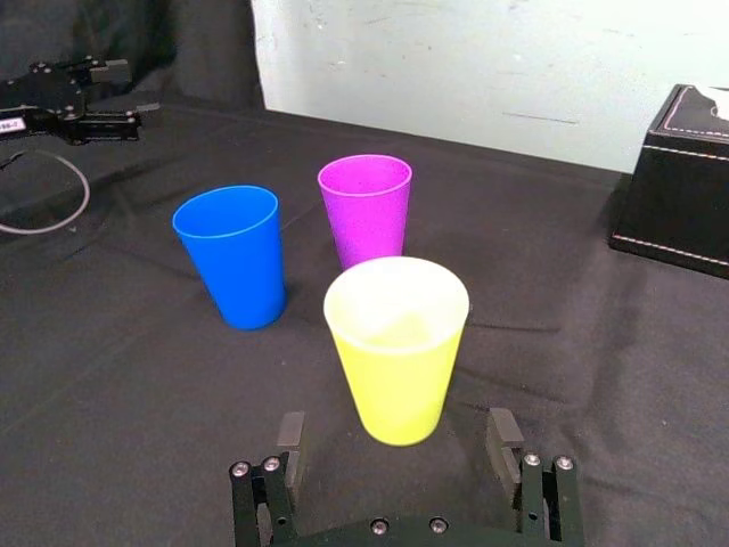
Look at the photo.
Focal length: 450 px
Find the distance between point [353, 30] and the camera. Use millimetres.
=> 837 mm.
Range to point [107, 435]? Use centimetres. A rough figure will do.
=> 25 cm.
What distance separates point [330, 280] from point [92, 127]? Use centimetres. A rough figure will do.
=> 24 cm.
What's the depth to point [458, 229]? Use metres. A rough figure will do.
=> 0.39 m.
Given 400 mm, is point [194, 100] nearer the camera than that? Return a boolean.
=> False
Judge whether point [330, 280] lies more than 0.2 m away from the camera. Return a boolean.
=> True
